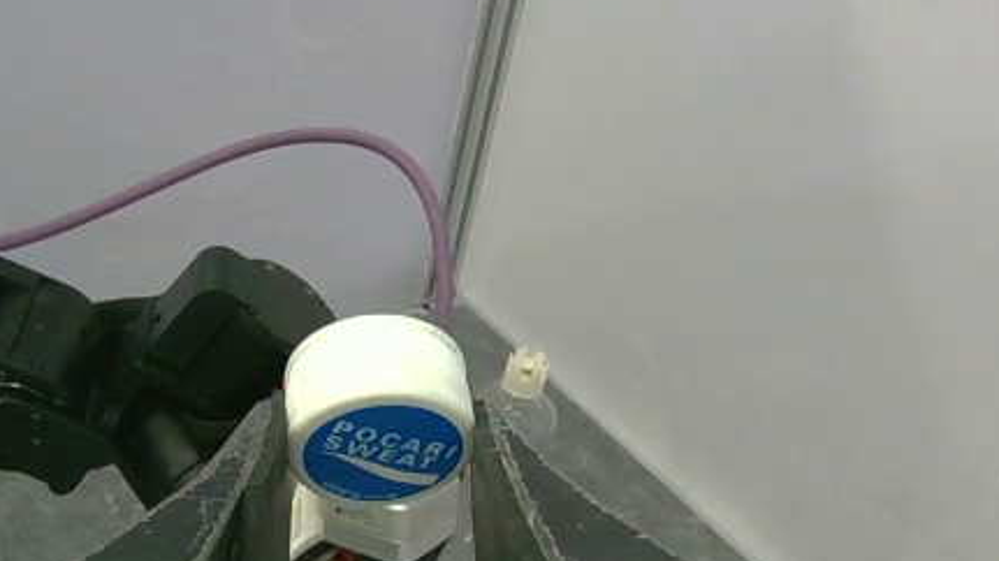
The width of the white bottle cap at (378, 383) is 0.027 meters.
